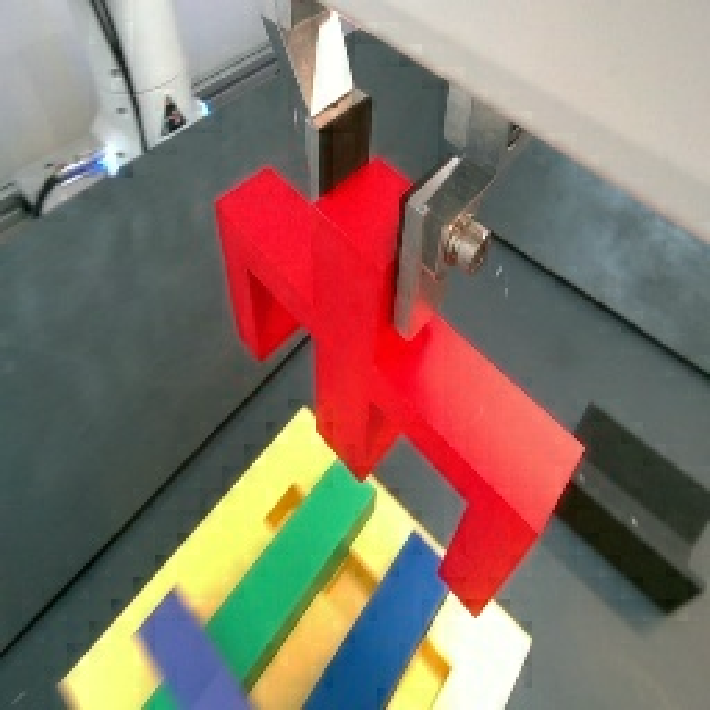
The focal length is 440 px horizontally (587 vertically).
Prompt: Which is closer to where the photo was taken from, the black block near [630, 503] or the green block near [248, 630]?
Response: The green block.

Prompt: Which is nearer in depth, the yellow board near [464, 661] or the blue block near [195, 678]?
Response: The blue block.

